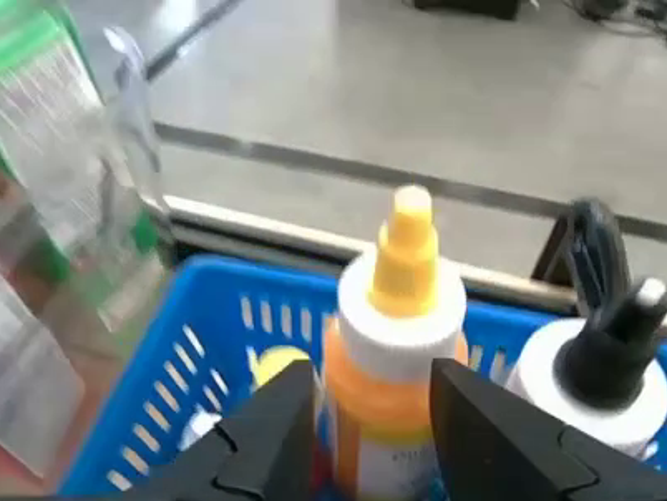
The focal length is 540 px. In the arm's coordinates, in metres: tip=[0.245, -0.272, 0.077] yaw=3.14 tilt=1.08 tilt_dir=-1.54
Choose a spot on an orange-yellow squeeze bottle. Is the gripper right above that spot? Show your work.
Orange-yellow squeeze bottle: pixel (392, 330)
Going straight down, the gripper lands at: (384, 445)
Gap right in the image ≈ 0.002 m
Gap up in the image ≈ 0.010 m
Image right, in the arm's axes = (cos(yaw), sin(yaw)) = (cos(3.14), sin(3.14)) = (-1.000, 0.002)
Image up, in the arm's axes = (-sin(yaw), cos(yaw)) = (-0.002, -1.000)
Move = gap right × image right + gap up × image up = 0.002 × (-1.000, 0.002) + 0.010 × (-0.002, -1.000) = (-0.002, -0.010) m
Goal = tip + move = (0.245, -0.272) + (-0.002, -0.010) = (0.243, -0.282) m
Length of the move = √((-0.002)² + (-0.010)²) = 0.010 m
Lined up (within 0.02 m)? 0.010 < 0.02, so yes
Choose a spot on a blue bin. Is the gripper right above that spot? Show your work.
Blue bin: pixel (244, 307)
Going straight down, the gripper lands at: (384, 445)
Gap right in the image ≈ -0.045 m
Gap up in the image ≈ 0.068 m
Image right, in the arm's axes = (cos(yaw), sin(yaw)) = (cos(3.14), sin(3.14)) = (-1.000, 0.002)
Image up, in the arm's axes = (-sin(yaw), cos(yaw)) = (-0.002, -1.000)
Move = gap right × image right + gap up × image up = -0.045 × (-1.000, 0.002) + 0.068 × (-0.002, -1.000) = (0.045, -0.068) m
Goal = tip + move = (0.245, -0.272) + (0.045, -0.068) = (0.290, -0.340) m
Length of the move = √(0.045² + (-0.068)²) = 0.082 m
Lined up (within 0.02 m)? 0.082 ≥ 0.02, so no
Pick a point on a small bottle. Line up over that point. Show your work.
Small bottle: pixel (588, 374)
Going straight down, the gripper lands at: (384, 445)
Gap right in the image ≈ 0.039 m
Gap up in the image ≈ -0.001 m
Image right, in the arm's axes = (cos(yaw), sin(yaw)) = (cos(3.14), sin(3.14)) = (-1.000, 0.002)
Image up, in the arm's axes = (-sin(yaw), cos(yaw)) = (-0.002, -1.000)
Move = gap right × image right + gap up × image up = 0.039 × (-1.000, 0.002) + (-0.001) × (-0.002, -1.000) = (-0.039, 0.001) m
Goal = tip + move = (0.245, -0.272) + (-0.039, 0.001) = (0.206, -0.271) m
Length of the move = √((-0.039)² + 0.001²) = 0.039 m
Lined up to begin with (within 0.02 m)? 0.039 ≥ 0.02, so no
